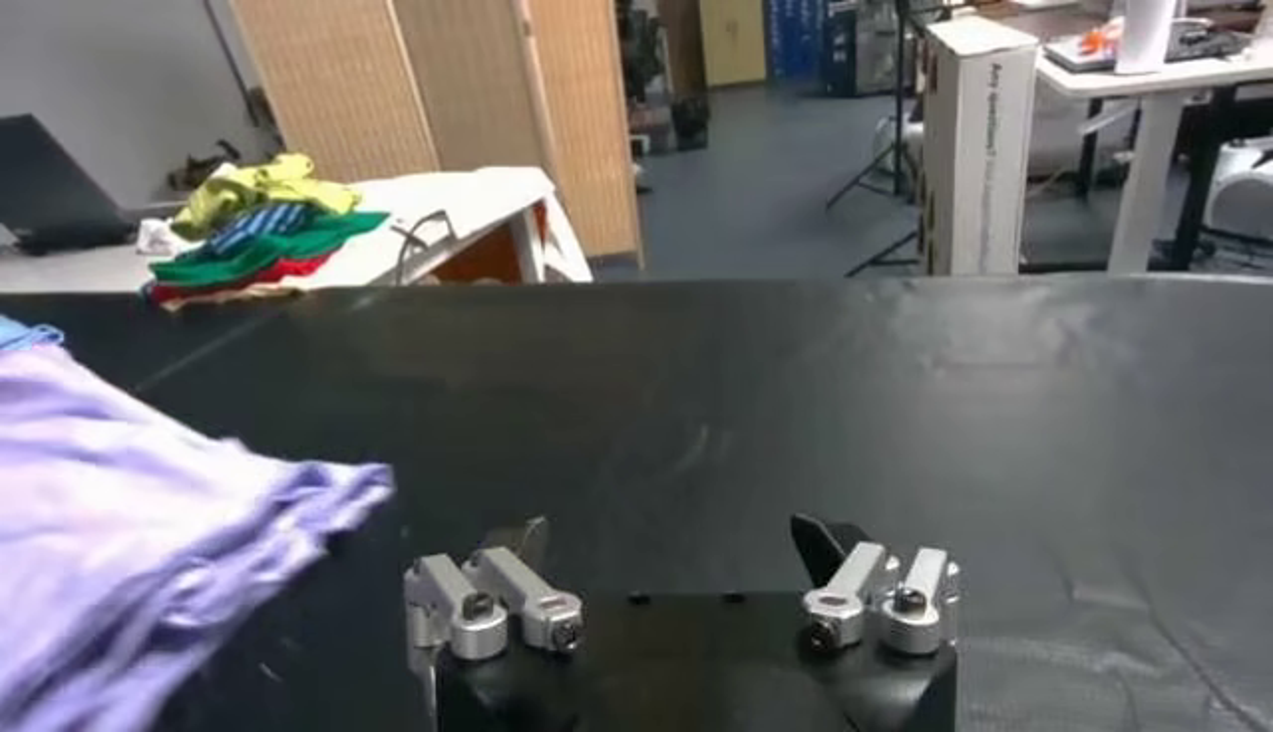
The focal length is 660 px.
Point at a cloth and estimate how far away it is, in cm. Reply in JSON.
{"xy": [191, 271], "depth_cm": 84.4}
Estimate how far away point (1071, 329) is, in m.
0.445
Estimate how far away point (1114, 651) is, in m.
0.251
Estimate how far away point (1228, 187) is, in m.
2.072
